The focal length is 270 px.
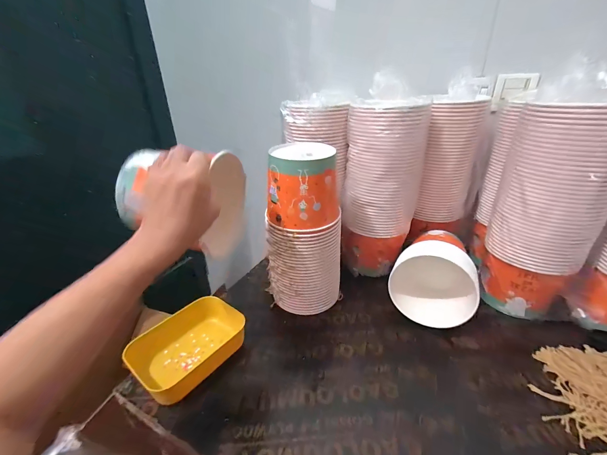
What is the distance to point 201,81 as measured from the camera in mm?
1223

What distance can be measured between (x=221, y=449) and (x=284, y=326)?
23.6 centimetres

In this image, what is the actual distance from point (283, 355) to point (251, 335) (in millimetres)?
85

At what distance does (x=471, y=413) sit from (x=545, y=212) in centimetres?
36.8

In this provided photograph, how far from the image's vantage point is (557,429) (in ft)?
1.302

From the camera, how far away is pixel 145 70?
1.107m

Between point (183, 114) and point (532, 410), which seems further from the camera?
point (183, 114)

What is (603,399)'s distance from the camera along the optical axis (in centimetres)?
41.5

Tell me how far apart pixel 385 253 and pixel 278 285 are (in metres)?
0.293

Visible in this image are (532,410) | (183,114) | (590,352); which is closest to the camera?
(532,410)

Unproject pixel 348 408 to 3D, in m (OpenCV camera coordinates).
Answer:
(0.073, 0.294, 0.437)

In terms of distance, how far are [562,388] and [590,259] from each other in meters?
0.255

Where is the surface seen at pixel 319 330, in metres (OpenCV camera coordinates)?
(0.033, 0.218, 0.569)

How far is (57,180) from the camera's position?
0.697 m

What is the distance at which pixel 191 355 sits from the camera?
53.0cm

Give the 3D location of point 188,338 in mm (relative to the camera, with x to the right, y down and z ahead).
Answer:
(-238, 229, 554)

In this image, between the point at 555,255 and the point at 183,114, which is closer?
the point at 555,255

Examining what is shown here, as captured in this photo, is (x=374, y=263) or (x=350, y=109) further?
(x=374, y=263)

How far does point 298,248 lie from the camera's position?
531 mm

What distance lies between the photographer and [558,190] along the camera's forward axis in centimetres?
46.1

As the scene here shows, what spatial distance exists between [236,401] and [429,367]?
1.139 ft

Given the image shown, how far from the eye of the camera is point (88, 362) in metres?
0.293

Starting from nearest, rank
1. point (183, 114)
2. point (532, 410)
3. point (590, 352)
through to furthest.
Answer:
point (532, 410), point (590, 352), point (183, 114)
